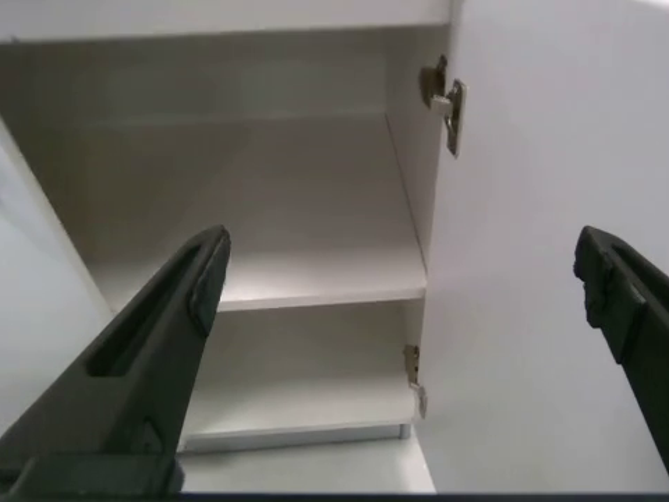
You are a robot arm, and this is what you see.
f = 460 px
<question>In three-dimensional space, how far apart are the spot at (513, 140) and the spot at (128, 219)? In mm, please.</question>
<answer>approx. 548 millimetres</answer>
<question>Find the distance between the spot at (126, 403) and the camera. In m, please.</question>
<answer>approx. 0.072 metres</answer>
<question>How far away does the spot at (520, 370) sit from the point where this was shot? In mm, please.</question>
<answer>approx. 300 millimetres</answer>
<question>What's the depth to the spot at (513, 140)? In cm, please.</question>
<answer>approx. 26.6 centimetres</answer>
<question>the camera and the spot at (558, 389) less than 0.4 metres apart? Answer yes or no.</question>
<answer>yes</answer>
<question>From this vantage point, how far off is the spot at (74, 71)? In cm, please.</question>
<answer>approx. 80.2 centimetres</answer>
